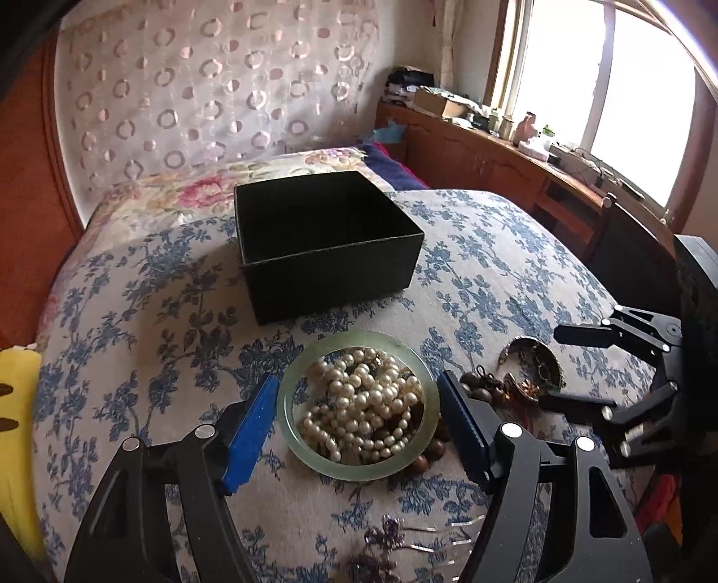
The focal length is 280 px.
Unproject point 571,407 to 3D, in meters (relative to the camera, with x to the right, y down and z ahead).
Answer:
(0.131, 0.063, 0.125)

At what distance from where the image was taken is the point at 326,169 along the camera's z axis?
44.16 inches

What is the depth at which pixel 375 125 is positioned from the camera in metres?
1.94

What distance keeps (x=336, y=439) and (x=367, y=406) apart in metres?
0.03

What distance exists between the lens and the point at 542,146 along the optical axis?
3.500 feet

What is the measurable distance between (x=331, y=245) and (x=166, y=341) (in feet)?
0.59

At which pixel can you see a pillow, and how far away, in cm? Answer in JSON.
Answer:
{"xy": [189, 189], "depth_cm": 93.8}

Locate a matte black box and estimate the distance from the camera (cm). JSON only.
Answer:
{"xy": [330, 251], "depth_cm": 16.8}

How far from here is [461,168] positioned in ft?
4.59

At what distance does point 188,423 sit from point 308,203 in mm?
221

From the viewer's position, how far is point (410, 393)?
0.15 metres

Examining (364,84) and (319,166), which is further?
(364,84)

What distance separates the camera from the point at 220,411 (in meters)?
0.15

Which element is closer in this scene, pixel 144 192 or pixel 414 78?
pixel 144 192

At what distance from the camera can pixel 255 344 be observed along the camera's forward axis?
7.15 inches

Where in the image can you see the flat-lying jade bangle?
(359, 467)

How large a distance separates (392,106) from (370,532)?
7.482 feet

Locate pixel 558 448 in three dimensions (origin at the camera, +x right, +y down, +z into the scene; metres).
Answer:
(0.066, 0.047, 0.064)

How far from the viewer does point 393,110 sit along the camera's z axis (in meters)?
1.70

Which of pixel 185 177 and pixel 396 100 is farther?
pixel 396 100
